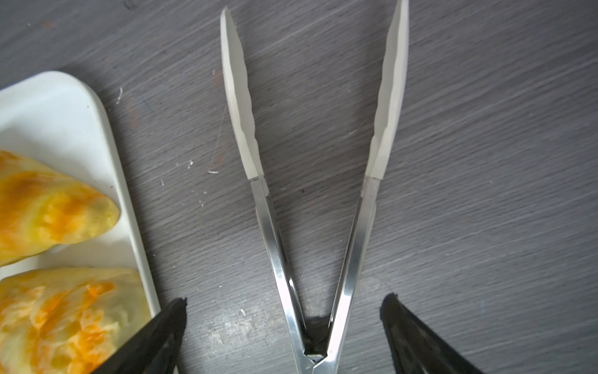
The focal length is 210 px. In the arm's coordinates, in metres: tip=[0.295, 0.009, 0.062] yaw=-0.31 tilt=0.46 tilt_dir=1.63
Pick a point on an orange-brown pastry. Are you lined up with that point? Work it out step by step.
Orange-brown pastry: pixel (54, 211)
Spot straight below the gripper: (296, 262)
Gap right in the picture ≈ -0.151 m
Gap up in the picture ≈ 0.037 m
Picture right, in the arm's axes = (cos(yaw), sin(yaw)) = (cos(-0.31), sin(-0.31)) = (0.952, -0.305)
Picture up, in the arm's axes = (-sin(yaw), cos(yaw)) = (0.305, 0.952)
Move = gap right × picture right + gap up × picture up = -0.151 × (0.952, -0.305) + 0.037 × (0.305, 0.952) = (-0.132, 0.081) m
New position = tip + move = (0.295, 0.009) + (-0.132, 0.081) = (0.163, 0.090) m
Length of the move = √((-0.132)² + 0.081²) = 0.155 m
Lined up (within 0.02 m)? 0.155 ≥ 0.02, so no
